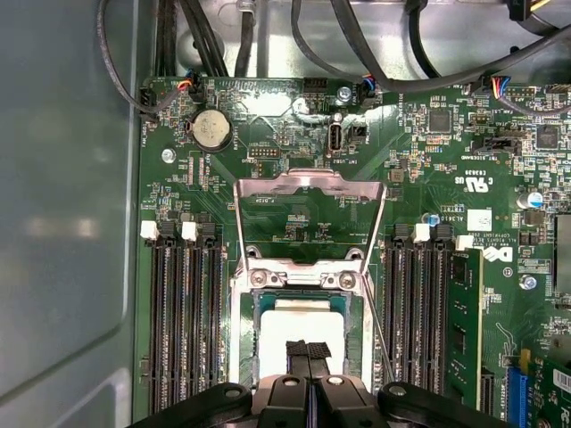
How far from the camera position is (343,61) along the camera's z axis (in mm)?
205

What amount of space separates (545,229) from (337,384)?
15.4 centimetres

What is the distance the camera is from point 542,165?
0.618ft

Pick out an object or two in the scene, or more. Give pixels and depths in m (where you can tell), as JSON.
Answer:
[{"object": "cpu cover", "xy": [308, 185]}, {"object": "green circuit board", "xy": [429, 161], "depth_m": 0.190}]

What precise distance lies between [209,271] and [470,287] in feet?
0.423

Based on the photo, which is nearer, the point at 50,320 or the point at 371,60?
the point at 50,320

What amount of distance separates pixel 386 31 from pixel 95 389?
24.1cm

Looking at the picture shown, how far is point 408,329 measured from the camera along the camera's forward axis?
7.31 inches

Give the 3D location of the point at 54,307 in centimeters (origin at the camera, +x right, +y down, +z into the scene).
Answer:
(-8.6, 3.3, 13.0)

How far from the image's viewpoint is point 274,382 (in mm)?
109

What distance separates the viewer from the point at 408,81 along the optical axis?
0.181 metres

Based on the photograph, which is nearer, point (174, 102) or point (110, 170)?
point (110, 170)

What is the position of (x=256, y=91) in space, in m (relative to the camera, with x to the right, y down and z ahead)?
(-0.016, -0.069, 0.192)

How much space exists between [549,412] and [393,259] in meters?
0.098

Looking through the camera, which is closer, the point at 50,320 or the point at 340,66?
the point at 50,320

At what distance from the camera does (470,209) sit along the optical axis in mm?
189

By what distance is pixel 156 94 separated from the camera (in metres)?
0.192

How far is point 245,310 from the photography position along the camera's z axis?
18.8cm
